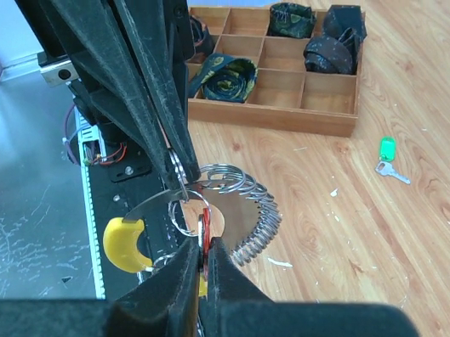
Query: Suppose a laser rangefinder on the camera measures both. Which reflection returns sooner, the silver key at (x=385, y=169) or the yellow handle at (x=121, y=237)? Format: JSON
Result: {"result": "the yellow handle"}
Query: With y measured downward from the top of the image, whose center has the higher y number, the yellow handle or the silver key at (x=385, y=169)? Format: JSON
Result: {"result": "the yellow handle"}
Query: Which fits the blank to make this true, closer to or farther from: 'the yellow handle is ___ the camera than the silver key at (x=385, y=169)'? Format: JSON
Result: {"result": "closer to"}
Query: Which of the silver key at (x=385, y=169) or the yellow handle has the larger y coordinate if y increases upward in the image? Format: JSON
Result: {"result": "the silver key"}
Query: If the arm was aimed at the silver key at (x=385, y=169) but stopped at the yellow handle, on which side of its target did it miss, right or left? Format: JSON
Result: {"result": "left"}
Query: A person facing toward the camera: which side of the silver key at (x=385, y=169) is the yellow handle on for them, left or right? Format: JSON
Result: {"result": "right"}
